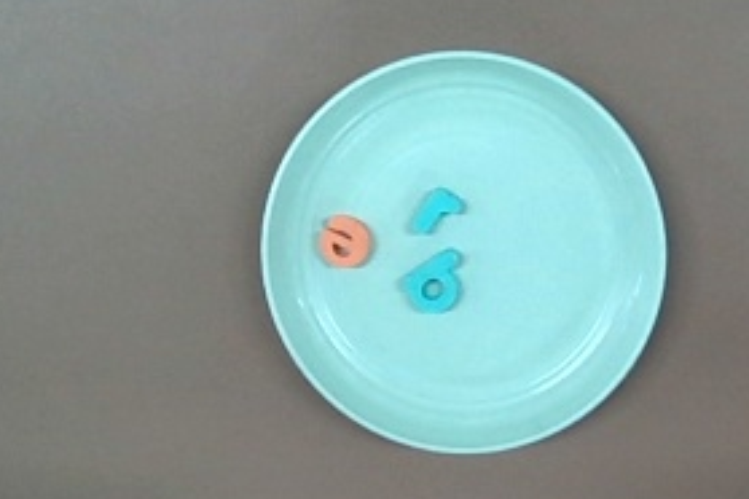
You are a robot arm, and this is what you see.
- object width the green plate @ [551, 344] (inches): 8
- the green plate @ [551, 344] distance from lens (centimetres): 54
